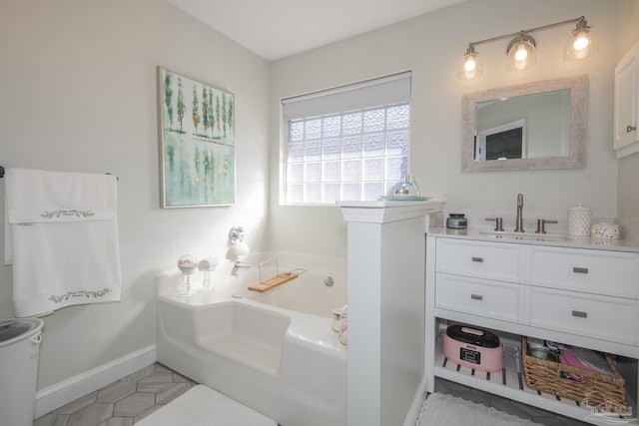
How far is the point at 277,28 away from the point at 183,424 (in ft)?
9.15

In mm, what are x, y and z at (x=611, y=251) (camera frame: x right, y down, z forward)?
(1326, 177, 1349)

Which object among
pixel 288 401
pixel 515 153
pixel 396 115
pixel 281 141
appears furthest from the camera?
pixel 281 141

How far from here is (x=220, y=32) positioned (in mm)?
2496

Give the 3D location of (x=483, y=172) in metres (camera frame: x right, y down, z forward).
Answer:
(1.14, -0.29, 2.07)

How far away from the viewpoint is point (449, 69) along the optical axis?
2182 mm

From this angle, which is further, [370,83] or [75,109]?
[370,83]

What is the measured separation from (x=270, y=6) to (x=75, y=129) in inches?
60.6

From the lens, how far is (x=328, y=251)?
9.14ft

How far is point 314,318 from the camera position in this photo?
1666 millimetres

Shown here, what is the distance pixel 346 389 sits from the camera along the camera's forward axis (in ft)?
4.04

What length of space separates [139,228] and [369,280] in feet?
5.41

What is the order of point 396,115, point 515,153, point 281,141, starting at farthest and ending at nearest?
point 281,141 → point 396,115 → point 515,153

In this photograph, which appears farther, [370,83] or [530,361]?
[370,83]

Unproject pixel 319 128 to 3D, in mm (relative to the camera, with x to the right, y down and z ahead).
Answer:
(-5, -836, 2924)

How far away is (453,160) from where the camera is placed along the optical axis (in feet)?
7.18

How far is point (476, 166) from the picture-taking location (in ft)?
6.83

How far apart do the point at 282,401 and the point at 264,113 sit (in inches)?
98.7

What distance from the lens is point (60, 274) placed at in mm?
1568

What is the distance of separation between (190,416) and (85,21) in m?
2.28

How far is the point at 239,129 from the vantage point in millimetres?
2715

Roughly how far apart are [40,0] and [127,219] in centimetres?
123

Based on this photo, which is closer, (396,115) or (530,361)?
(530,361)
